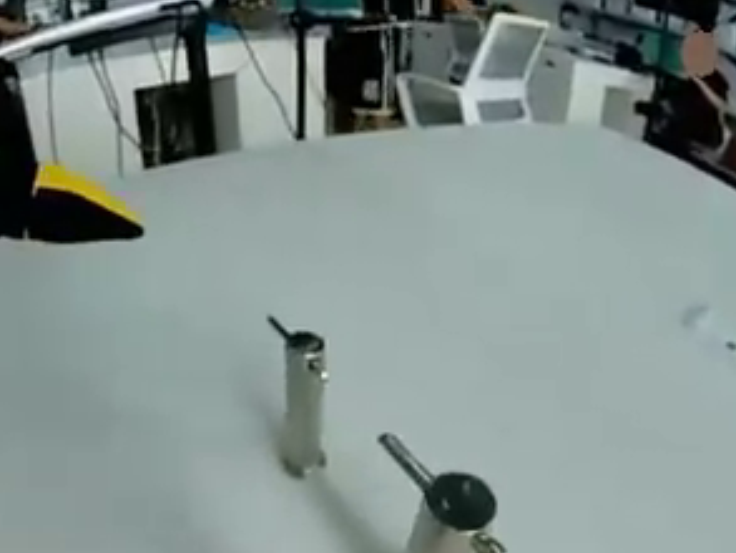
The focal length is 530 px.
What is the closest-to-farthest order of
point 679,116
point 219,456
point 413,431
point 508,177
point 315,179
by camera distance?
point 219,456
point 413,431
point 315,179
point 508,177
point 679,116

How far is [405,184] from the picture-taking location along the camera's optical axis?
49.8 centimetres

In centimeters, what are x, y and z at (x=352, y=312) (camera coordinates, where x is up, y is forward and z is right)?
(-2.1, 30.4, -0.8)

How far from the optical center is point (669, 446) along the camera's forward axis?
9.21 inches

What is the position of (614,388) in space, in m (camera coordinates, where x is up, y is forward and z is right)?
(-0.054, 0.269, 0.138)

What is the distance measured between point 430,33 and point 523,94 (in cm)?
110.8

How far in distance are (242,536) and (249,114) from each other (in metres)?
2.034

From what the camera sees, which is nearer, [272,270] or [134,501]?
[134,501]

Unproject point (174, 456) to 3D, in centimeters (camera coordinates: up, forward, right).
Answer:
(-7.4, 20.1, -7.9)

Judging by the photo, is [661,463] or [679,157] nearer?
[661,463]

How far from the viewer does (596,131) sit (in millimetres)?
895

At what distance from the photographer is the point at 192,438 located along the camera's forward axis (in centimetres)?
21.0

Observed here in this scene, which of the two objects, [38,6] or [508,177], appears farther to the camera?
[38,6]

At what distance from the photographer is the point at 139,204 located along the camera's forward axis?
42.9 centimetres

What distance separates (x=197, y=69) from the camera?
77.3cm

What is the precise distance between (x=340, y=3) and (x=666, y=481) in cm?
173.8

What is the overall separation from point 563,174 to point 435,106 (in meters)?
1.674

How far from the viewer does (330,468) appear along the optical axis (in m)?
0.205

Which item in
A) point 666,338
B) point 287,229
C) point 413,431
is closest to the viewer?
point 413,431

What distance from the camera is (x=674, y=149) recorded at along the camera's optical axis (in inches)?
130.61

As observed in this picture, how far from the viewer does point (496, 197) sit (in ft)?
1.628

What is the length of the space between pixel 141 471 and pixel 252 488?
0.155 ft

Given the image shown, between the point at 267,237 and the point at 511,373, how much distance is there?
200 millimetres
